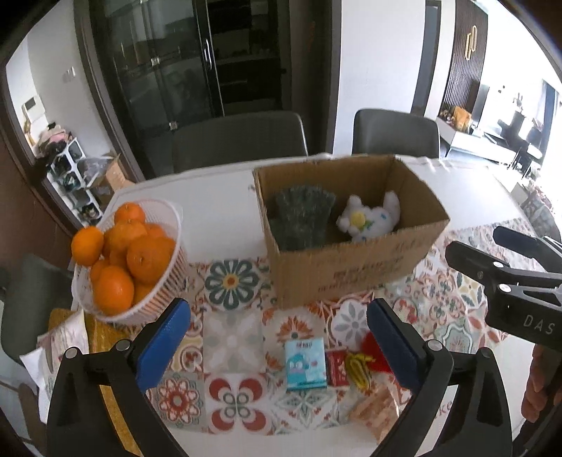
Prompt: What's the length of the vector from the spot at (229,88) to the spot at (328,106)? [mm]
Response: around 1904 mm

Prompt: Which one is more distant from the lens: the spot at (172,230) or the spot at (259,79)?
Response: the spot at (259,79)

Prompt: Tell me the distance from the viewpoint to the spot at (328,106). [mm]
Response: around 1165 mm

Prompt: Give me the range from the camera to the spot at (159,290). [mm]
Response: around 275 mm

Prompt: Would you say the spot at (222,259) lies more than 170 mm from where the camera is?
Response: yep

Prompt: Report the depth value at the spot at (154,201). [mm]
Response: around 376 mm

